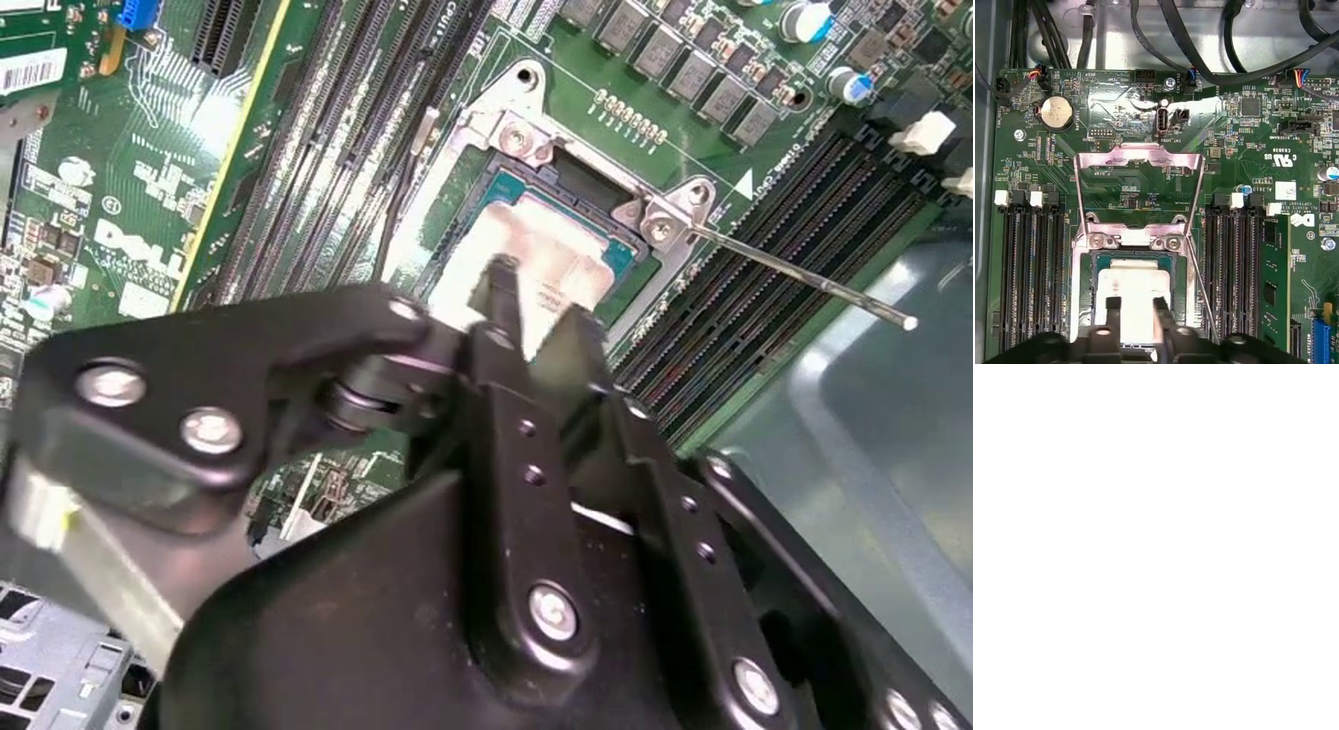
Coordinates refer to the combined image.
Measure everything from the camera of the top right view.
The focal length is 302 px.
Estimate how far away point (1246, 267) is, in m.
0.182
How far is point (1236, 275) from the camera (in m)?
0.182
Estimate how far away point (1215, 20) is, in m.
0.207
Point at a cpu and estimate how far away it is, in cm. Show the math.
Pixel: (1140, 277)
Endpoints: (1131, 343), (1134, 259)
Size in the image = sqrt((1134 - 1131)^2 + (343 - 259)^2) = 84 px
Physical size ≈ 5.0 cm
Depth = focal length * physical size / size in the image = 302 * 5.0 / 84 = 18.0 cm
